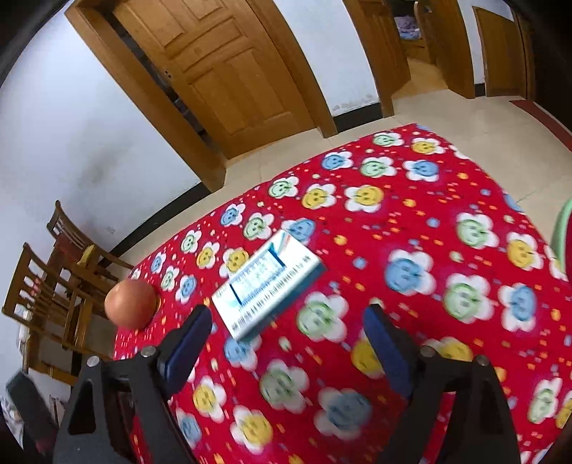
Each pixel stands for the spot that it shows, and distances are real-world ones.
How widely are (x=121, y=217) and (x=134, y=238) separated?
28.1 cm

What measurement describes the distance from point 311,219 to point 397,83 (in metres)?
2.00

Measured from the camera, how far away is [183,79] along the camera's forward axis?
42.37 inches

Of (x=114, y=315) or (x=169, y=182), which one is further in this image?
(x=169, y=182)

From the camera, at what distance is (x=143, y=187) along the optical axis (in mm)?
1362

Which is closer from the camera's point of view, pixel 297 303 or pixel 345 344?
pixel 345 344

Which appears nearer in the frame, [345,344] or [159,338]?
[345,344]

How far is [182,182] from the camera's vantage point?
1413mm

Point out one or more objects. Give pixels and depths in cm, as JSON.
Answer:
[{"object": "white-and-teal rectangular cardboard box", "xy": [266, 284], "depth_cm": 16.5}]

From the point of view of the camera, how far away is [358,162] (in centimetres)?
22.7

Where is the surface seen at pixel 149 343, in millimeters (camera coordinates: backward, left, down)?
(-215, 169, 118)

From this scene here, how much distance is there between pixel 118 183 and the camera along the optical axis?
1.26m

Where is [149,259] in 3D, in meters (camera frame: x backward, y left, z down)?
(-0.315, 0.230, 0.019)

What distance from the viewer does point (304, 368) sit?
0.14 m

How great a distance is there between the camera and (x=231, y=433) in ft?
0.41

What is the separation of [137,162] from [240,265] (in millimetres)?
1514

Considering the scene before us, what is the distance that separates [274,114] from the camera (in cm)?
134.7

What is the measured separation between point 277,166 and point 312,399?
1365 millimetres
